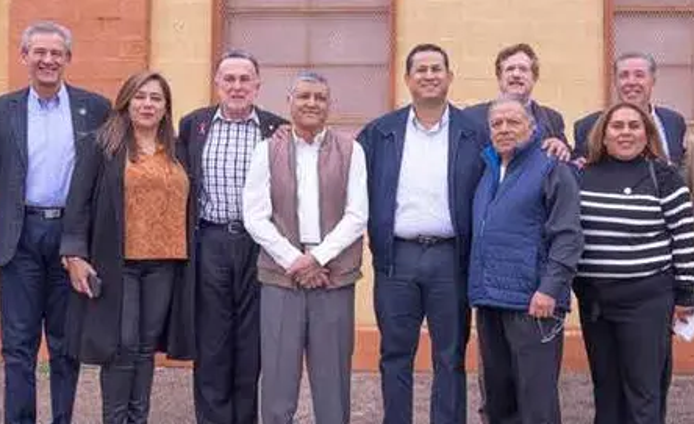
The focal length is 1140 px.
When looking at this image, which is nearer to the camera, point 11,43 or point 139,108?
point 139,108

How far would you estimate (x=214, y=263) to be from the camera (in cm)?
558

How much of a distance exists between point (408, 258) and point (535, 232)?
0.69 metres

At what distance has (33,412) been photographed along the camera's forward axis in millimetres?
5700

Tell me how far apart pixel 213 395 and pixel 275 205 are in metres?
1.00

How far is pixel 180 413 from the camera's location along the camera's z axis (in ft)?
22.8

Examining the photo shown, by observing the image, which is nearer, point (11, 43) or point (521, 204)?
point (521, 204)

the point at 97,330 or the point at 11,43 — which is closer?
the point at 97,330

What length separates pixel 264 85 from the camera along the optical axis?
8.32 m

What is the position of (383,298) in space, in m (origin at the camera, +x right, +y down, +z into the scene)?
(0.18, 0.41, 5.48)

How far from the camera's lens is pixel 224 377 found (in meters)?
5.66

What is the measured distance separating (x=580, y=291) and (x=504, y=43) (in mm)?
3095

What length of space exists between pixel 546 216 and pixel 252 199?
1.36 metres

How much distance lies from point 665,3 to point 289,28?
2.68 metres

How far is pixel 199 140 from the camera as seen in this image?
5691 millimetres

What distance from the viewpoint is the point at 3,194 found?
5.52 meters

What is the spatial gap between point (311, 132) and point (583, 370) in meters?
3.31

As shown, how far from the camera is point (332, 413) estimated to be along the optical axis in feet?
17.8

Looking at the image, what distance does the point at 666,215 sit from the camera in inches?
203

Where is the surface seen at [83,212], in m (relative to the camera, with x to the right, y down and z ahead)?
(-1.20, 0.00, 5.36)

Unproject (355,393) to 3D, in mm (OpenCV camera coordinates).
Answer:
(60, 1159, 7381)
